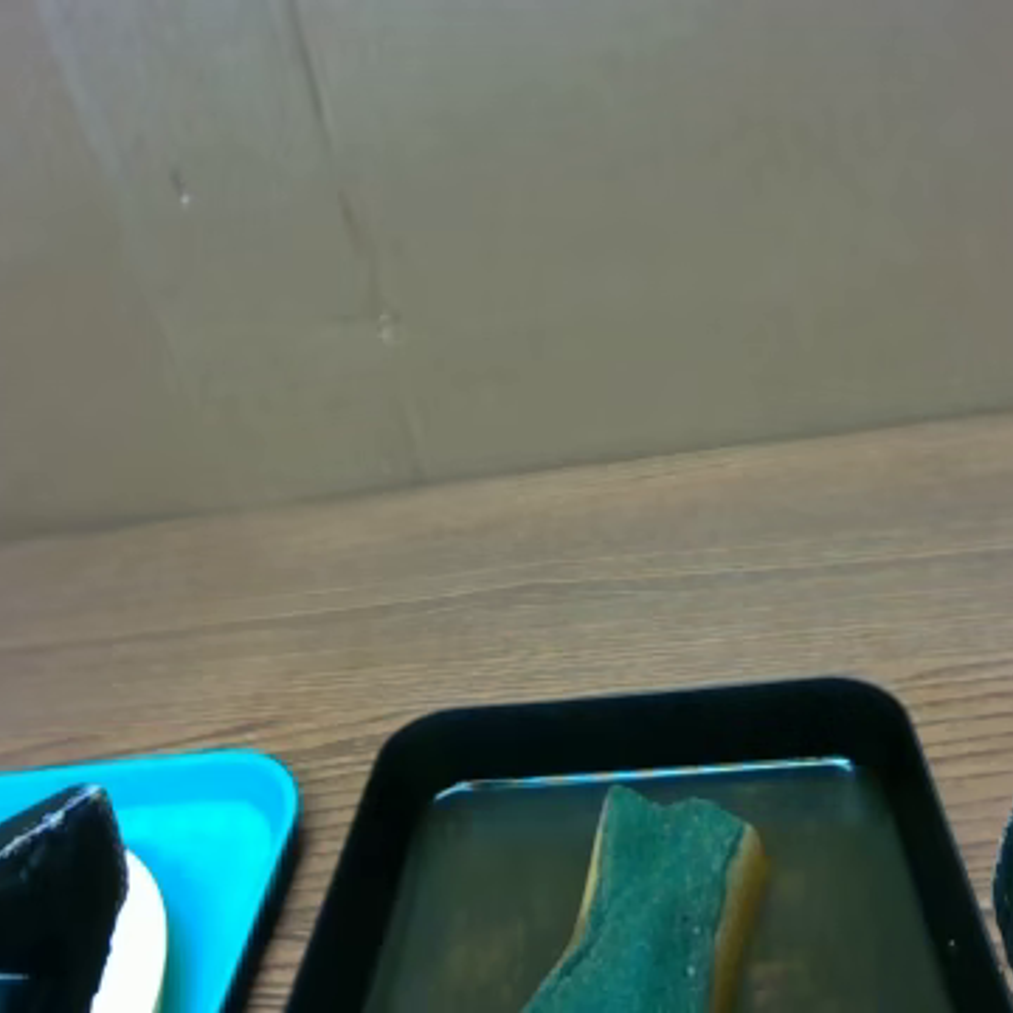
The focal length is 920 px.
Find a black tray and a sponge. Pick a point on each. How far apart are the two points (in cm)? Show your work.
Black tray: pixel (446, 918), depth ≈ 31.0 cm
Sponge: pixel (679, 862), depth ≈ 27.9 cm
Gap in the image plane ≈ 8.1 cm
Depth gap = 31.0 − 27.9 = 3.1 cm
Straight-line distance = √(gap in the image plane² + depth gap²) = √(8.1² + 3.1²) = 8.7 cm
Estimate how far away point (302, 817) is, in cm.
37.2
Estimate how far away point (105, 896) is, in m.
0.092
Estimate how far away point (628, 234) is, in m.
0.561
